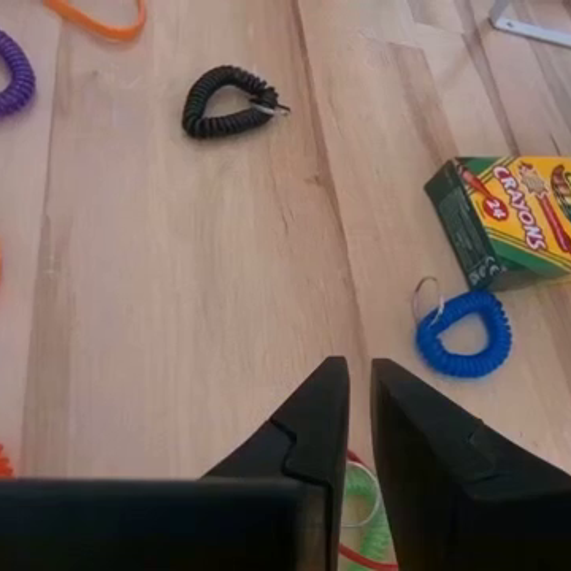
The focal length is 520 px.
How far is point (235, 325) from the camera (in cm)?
22.1
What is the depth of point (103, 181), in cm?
23.1
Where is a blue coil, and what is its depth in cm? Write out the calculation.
Pixel: (478, 303)
Edge pixels: (447, 302), (483, 374)
Span in pixels = sqrt((483 - 447)^2 + (374 - 302)^2) = 80 px
Real span ≈ 3.9 cm
Distance from the camera = focal length * real span / span in pixels = 520 * 3.9 / 80 = 25.4 cm
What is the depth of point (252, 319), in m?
0.226
